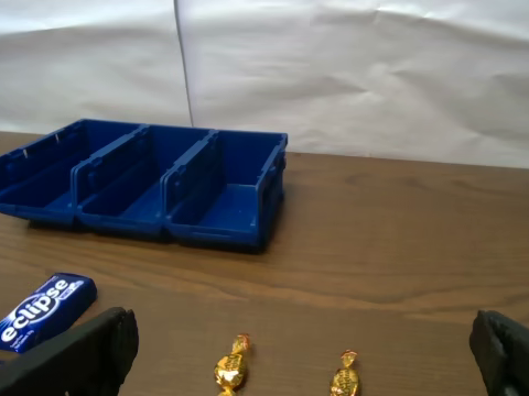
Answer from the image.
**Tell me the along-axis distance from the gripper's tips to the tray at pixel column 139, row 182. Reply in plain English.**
The gripper's remaining advance to be level with the tray at pixel column 139, row 182 is 35.0 cm.

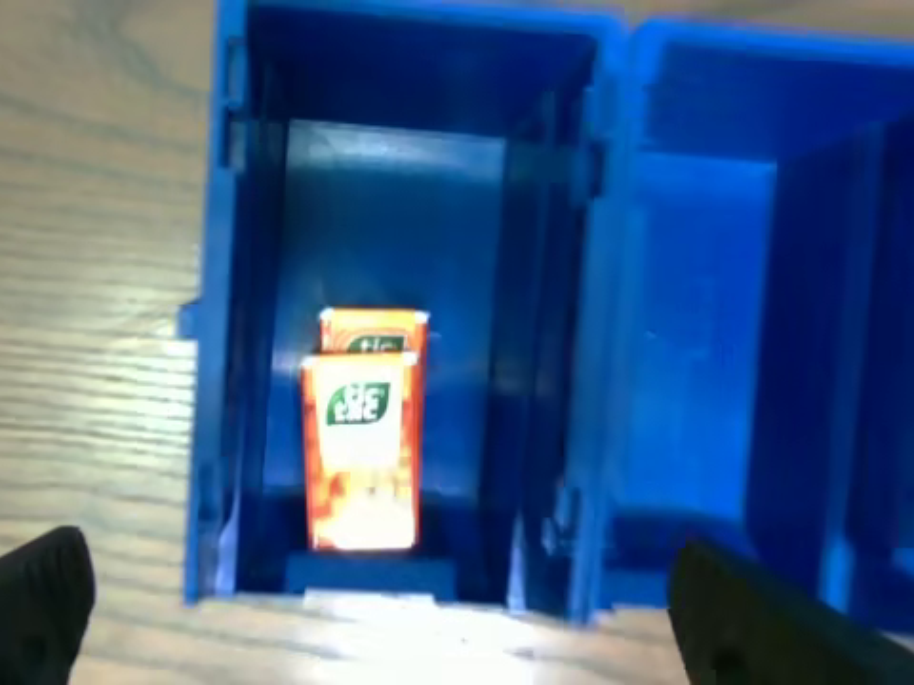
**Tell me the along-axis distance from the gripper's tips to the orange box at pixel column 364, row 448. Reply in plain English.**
The gripper's remaining advance to be level with the orange box at pixel column 364, row 448 is 9.0 cm.

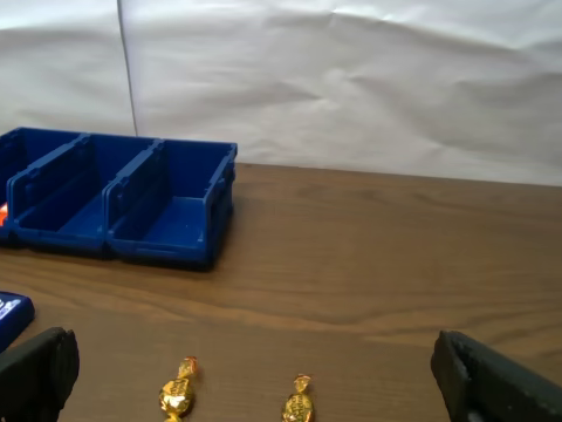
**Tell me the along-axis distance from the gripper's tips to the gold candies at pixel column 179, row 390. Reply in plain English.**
The gripper's remaining advance to be level with the gold candies at pixel column 179, row 390 is 9.8 cm.

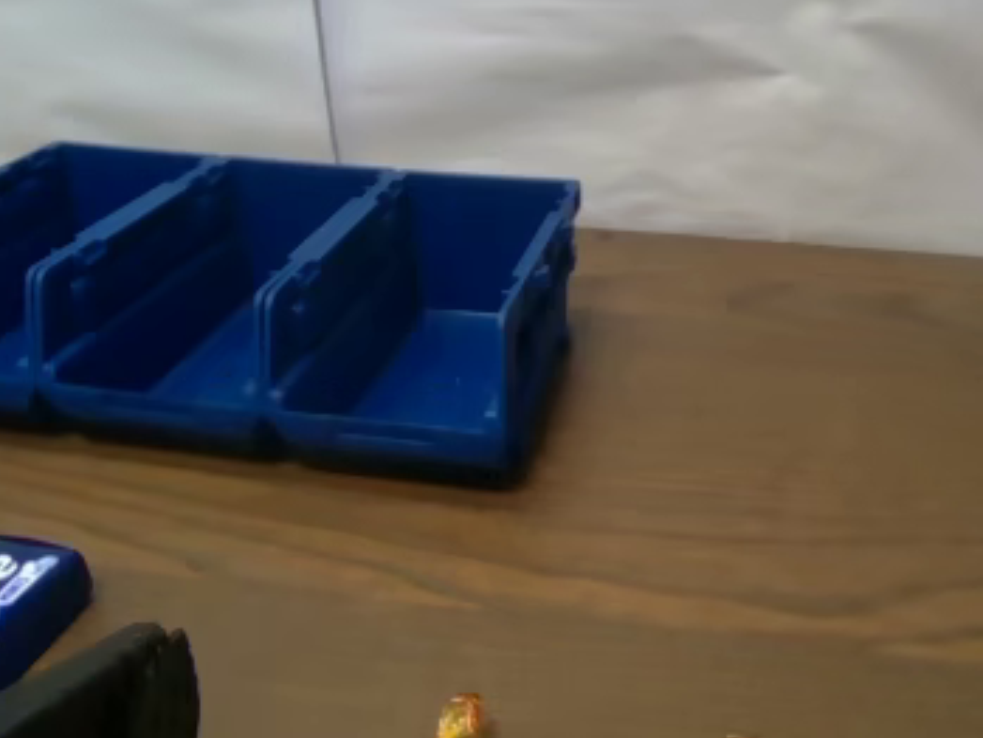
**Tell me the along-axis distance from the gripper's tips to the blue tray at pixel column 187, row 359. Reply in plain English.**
The gripper's remaining advance to be level with the blue tray at pixel column 187, row 359 is 32.4 cm.

